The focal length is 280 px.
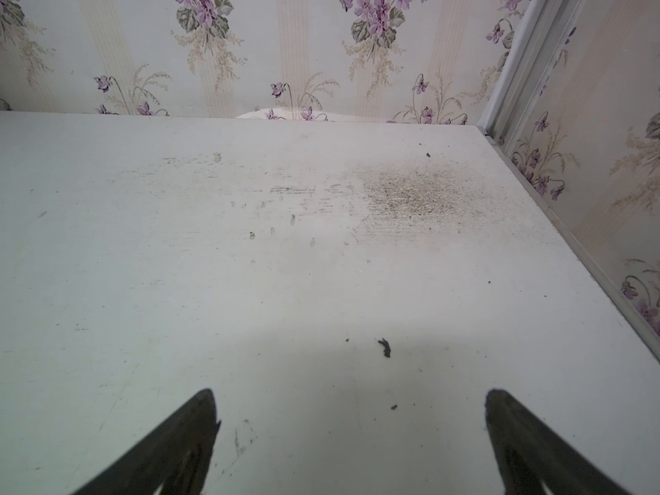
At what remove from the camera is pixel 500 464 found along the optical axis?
8.2 cm

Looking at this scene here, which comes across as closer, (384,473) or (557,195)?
(384,473)

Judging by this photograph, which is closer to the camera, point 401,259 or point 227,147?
point 401,259

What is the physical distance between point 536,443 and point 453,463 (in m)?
0.101

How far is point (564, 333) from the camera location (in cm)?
19.2

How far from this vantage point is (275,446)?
0.497 feet

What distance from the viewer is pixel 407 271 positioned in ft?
0.746

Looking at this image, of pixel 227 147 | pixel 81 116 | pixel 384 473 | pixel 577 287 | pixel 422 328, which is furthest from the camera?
pixel 81 116

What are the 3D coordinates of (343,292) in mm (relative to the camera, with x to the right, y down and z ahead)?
(11, 32, 214)

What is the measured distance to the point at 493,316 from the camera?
201mm

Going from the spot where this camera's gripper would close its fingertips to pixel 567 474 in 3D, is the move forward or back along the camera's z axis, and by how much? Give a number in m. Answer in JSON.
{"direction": "back", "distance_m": 0.037}

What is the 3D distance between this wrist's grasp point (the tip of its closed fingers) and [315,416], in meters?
0.078

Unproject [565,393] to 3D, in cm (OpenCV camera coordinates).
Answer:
(15.0, 8.7, 16.6)

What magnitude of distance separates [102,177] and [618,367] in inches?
18.52

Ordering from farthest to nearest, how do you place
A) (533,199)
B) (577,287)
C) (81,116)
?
(81,116) → (533,199) → (577,287)

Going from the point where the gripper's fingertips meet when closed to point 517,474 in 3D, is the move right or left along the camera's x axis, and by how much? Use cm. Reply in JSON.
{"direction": "right", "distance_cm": 4.8}

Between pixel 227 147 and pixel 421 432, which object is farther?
pixel 227 147

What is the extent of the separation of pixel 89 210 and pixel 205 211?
10.3cm

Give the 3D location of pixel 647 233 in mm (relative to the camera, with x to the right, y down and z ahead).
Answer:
(311, -13, 248)

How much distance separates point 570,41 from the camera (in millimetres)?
322

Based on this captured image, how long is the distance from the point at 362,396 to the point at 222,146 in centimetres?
30.8

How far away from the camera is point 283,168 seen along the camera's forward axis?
32.1cm

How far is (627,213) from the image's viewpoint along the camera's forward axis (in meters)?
0.266

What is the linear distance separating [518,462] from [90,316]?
9.83 inches

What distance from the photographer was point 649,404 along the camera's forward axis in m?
0.161

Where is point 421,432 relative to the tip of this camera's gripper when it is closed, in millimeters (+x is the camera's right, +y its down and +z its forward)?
(46, 48, 60)

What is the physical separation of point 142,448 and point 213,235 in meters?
0.197
